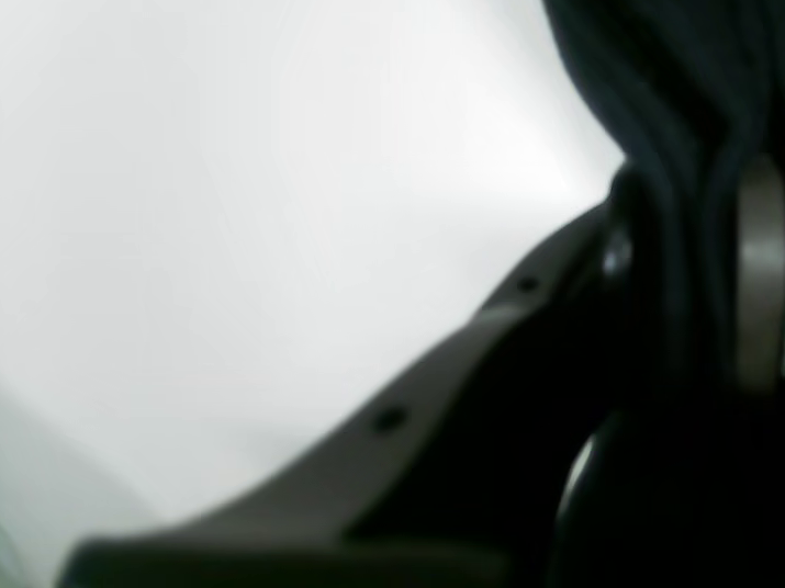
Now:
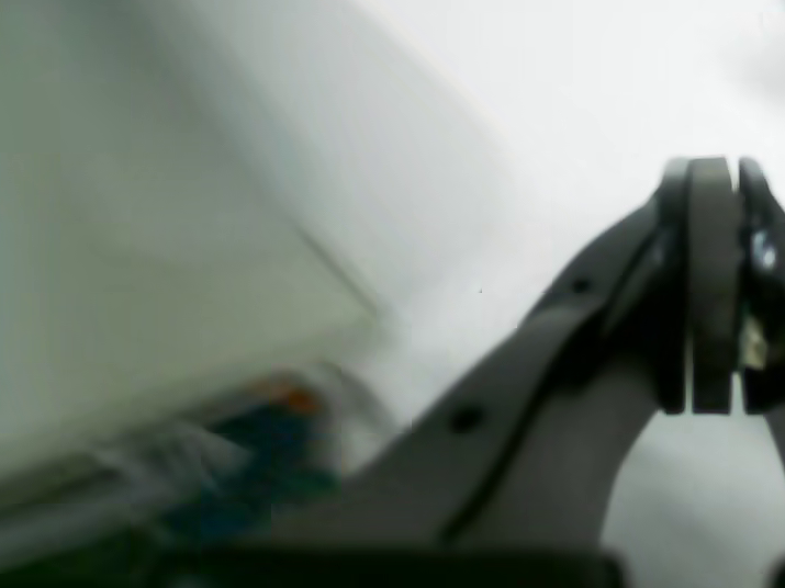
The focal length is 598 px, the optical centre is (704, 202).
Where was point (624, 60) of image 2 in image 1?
[266, 394]
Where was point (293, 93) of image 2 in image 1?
out of view
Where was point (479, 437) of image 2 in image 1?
on the gripper
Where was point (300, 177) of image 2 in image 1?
out of view
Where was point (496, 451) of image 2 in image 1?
on the gripper
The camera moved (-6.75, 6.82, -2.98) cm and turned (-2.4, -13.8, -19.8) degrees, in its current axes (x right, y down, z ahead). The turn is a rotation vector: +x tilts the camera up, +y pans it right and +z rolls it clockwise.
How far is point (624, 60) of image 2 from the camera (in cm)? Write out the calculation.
Same point in image 1: (266, 394)
Lens distortion: small
Without the rotation = (266, 394) rotated by (2.4, 13.8, 19.8) degrees = (430, 229)
Parallax in x = 430 - 624 = -194 px
Pixels from centre = 430 - 704 = -274 px
Depth = (focal length * move right - pixels from centre * move ahead) / parallax = (598 * (-6.75) - (-274) * (-2.98)) / (-194) = (-4036.5 - 816.52) / (-194) = -4853.02 / (-194) = 25.0 cm
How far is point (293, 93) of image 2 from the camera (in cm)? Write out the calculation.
Same point in image 1: out of view, so can't triangulate
Depth: about 41.2 cm
